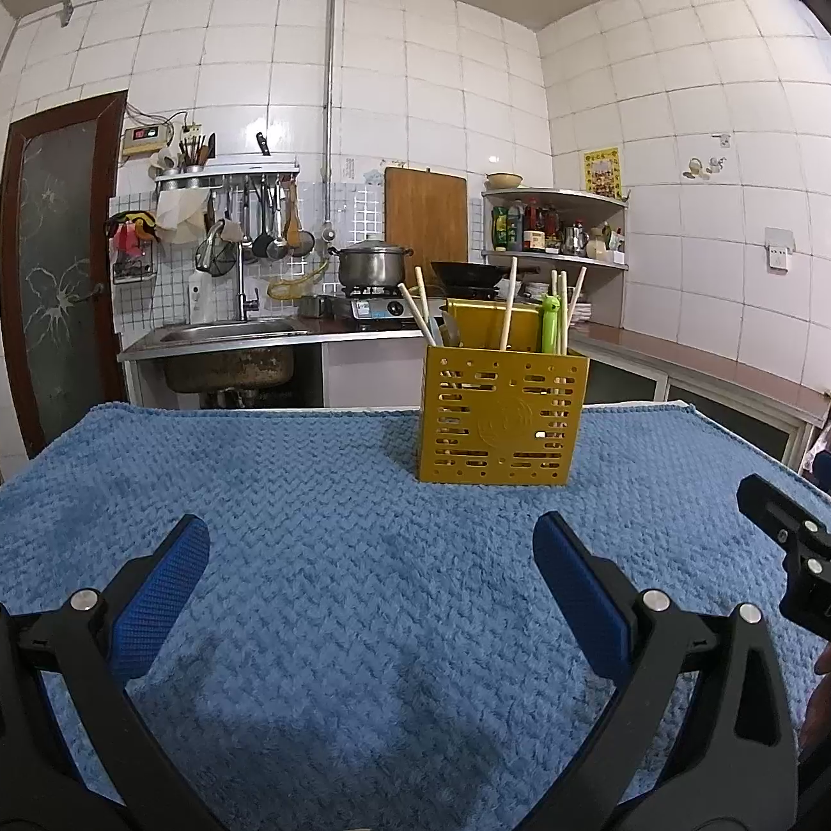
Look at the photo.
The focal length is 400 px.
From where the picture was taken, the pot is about 52.0 inches away.
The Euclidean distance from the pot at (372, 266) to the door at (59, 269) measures 54.5 inches.
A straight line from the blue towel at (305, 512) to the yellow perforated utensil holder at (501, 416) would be 7.5 inches long.
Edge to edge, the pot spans 9.5 inches.
